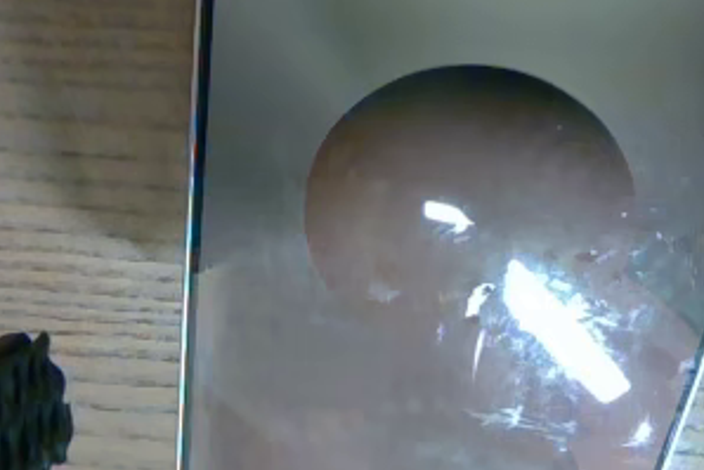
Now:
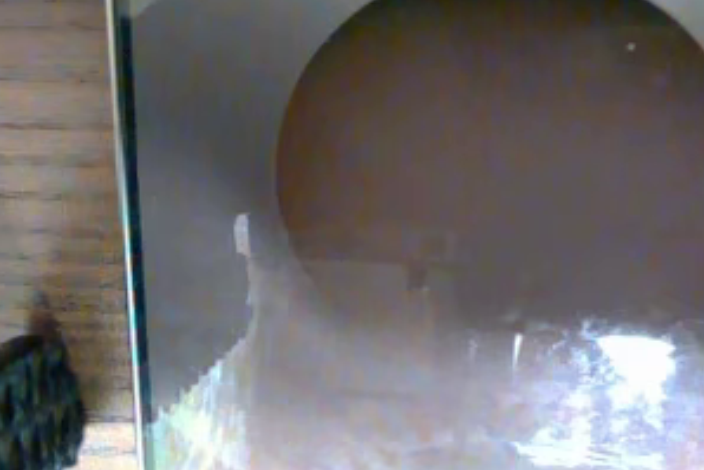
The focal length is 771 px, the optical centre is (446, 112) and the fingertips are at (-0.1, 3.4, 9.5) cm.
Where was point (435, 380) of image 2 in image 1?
[410, 360]
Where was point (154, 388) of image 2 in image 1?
[198, 352]
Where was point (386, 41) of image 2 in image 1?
[388, 114]
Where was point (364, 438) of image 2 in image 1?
[354, 403]
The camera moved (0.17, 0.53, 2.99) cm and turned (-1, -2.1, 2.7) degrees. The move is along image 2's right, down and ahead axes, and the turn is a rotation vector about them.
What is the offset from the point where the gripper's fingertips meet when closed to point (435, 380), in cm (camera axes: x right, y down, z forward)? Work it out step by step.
Match in image 1: (410, 360)
Lens distortion: small
With the camera's turn undone = (410, 360) rotated by (1, 2.1, -2.7) degrees = (450, 346)
Disparity in y = 346 - 380 = -34 px
Pixels from centre = 346 - 112 = 234 px
Depth = (focal length * move down - pixels from centre * move ahead) / disparity = (771 * 0.53 - 234 * 2.99) / (-34) = (408.63 - 699.66) / (-34) = -291.03 / (-34) = 8.6 cm
Right of the camera = (x - centre x) * depth / focal length = (435 - 446) * 8.6 / 771 = -0.1 cm
Down from the camera = (y - centre y) * depth / focal length = (380 - 112) * 8.6 / 771 = 3.0 cm
Offset = (right, down, depth) - fingertips = (-0.1, 3.0, 8.6) - (-0.1, 3.4, 9.5) = (0.0, -0.4, -0.9) cm
Would the fingertips close on that exact spot? yes
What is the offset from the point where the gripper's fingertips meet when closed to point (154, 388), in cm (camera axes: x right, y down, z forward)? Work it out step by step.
Match in image 1: (198, 352)
Lens distortion: small
With the camera's turn undone = (198, 352) rotated by (1, 2.1, -2.7) degrees = (241, 345)
Disparity in x = 241 - 154 = 87 px
Pixels from centre = 241 - 446 = -205 px
Depth = (focal length * move right - pixels from centre * move ahead) / disparity = (771 * 0.17 - (-205) * 2.99) / 87 = (131.07 - (-612.95)) / 87 = 744.02 / 87 = 8.6 cm
Right of the camera = (x - centre x) * depth / focal length = (154 - 446) * 8.6 / 771 = -3.3 cm
Down from the camera = (y - centre y) * depth / focal length = (388 - 112) * 8.6 / 771 = 3.1 cm
Offset = (right, down, depth) - fingertips = (-3.3, 3.1, 8.6) - (-0.1, 3.4, 9.5) = (-3.2, -0.3, -0.9) cm
Would the fingertips close on that exact spot? maybe
